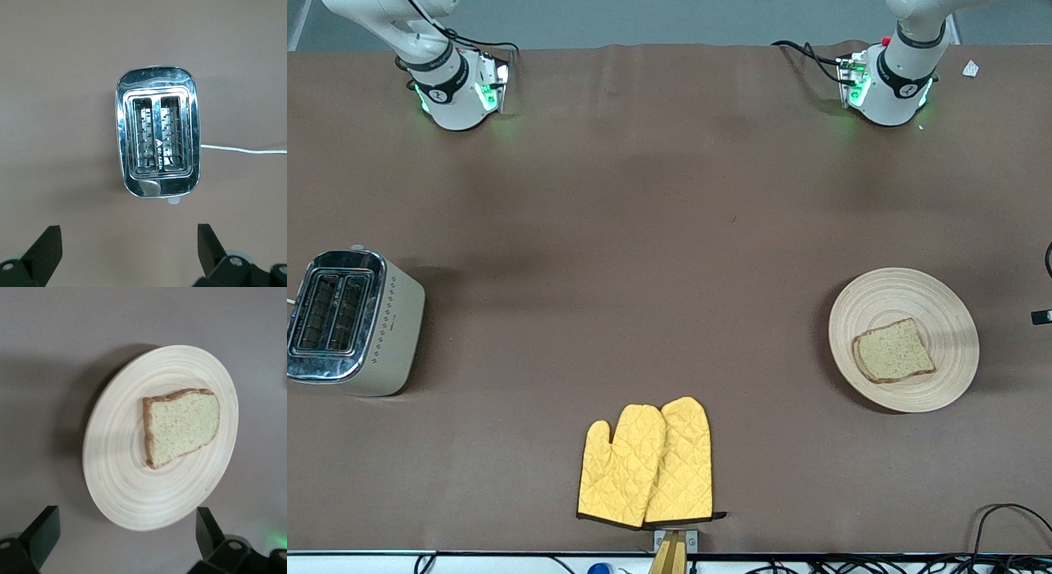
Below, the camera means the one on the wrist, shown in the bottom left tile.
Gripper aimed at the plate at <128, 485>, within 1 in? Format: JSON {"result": false}
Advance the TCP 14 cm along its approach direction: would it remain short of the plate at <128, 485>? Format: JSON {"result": true}
